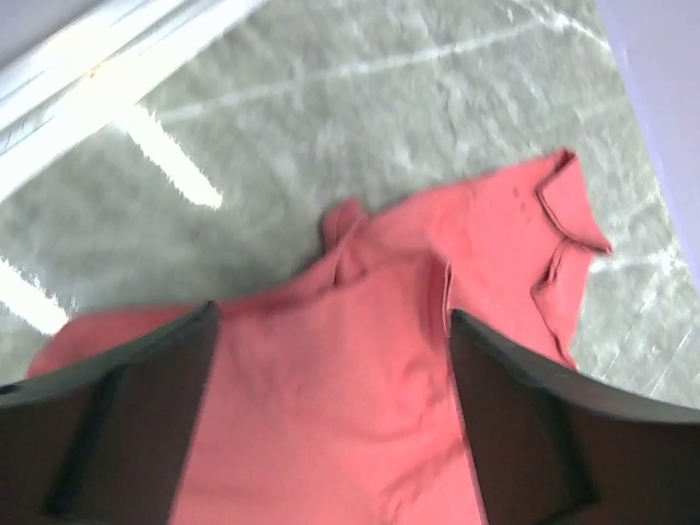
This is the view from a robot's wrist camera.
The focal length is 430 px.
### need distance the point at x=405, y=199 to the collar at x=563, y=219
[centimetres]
16.3 cm

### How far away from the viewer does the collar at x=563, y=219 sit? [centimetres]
37.5 cm

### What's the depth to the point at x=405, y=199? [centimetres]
30.8 cm

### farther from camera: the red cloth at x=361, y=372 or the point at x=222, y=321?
the red cloth at x=361, y=372

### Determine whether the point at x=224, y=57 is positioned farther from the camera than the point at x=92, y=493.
yes

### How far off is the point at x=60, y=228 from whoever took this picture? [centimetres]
22.1 cm

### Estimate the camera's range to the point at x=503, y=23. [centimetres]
32.0 cm

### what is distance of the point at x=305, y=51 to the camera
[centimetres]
26.1 cm

